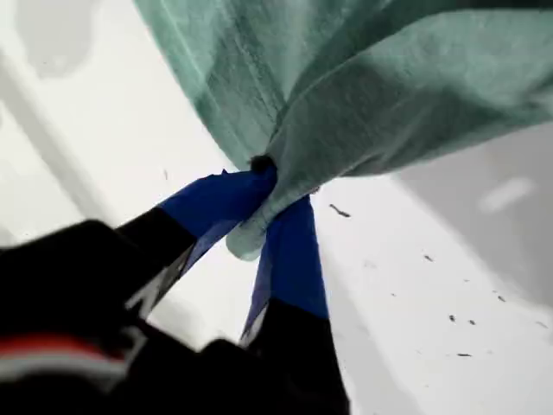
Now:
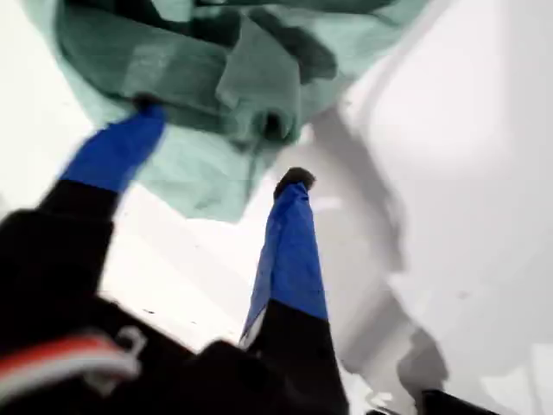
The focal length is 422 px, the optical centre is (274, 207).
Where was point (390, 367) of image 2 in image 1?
out of view
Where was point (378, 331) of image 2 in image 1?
out of view
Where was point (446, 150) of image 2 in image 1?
out of view
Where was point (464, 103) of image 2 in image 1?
out of view
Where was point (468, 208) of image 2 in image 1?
out of view
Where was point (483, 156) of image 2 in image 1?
out of view
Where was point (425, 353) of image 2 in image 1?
out of view
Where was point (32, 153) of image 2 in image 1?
out of view
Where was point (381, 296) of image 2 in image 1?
out of view
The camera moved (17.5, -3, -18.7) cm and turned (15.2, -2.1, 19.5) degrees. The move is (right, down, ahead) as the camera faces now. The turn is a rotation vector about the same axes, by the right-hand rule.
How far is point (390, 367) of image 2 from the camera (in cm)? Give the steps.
Same point in image 1: out of view, so can't triangulate
Estimated depth ≈ 31.4 cm
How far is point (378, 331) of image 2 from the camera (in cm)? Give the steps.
Same point in image 1: out of view, so can't triangulate
Estimated depth ≈ 29.9 cm
